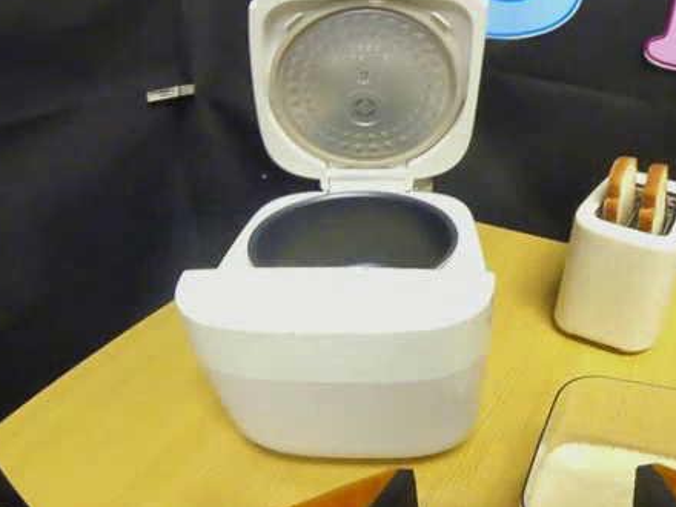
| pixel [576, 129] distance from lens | 67.4 cm |
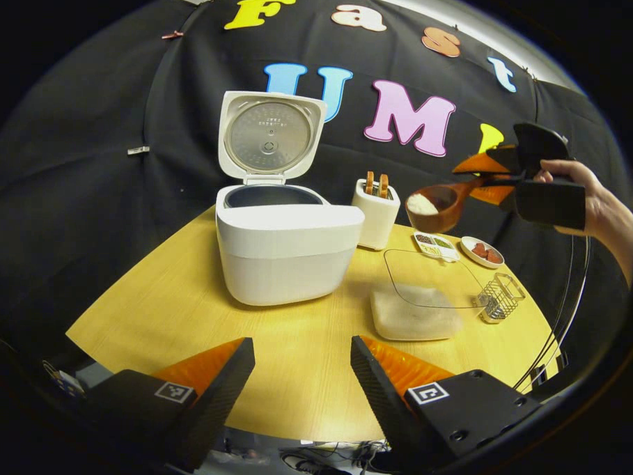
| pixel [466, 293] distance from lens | 47.7 cm |
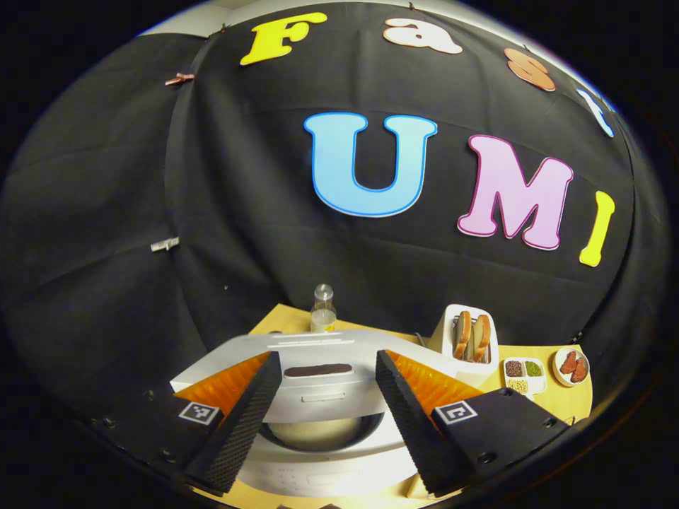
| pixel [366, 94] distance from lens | 42.5 cm |
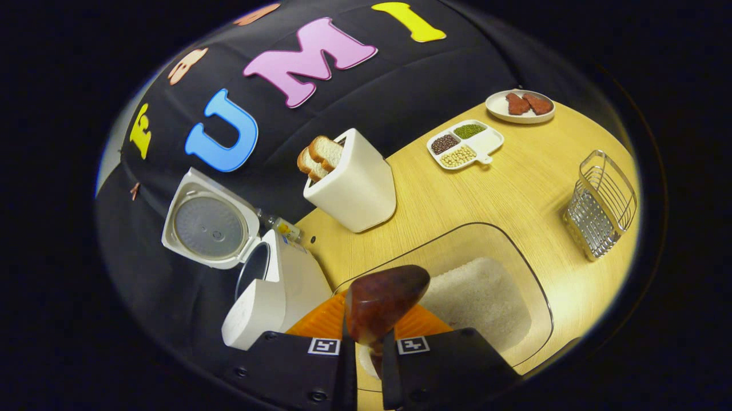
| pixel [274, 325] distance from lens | 16.5 cm |
